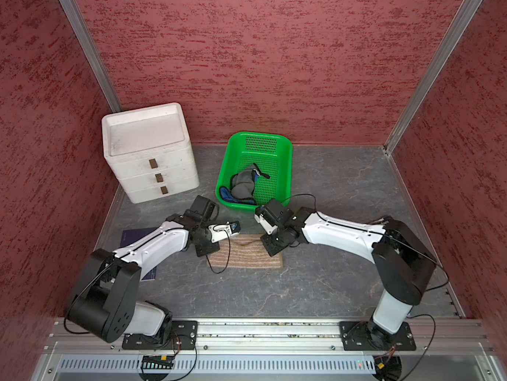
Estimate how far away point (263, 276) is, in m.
0.866
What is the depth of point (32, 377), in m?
0.702
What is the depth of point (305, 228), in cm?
62.0
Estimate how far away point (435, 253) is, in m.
0.966
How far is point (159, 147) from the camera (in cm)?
88.3
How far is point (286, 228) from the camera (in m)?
0.673
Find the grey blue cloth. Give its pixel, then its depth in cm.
(242, 184), 100.7 cm
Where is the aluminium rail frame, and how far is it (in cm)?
(451, 356), 77.0 cm
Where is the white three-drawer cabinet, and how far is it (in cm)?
(149, 149), 88.0 cm
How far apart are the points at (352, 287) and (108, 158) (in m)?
0.878
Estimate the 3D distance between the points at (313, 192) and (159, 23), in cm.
82.3
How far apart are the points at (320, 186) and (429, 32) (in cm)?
64.0
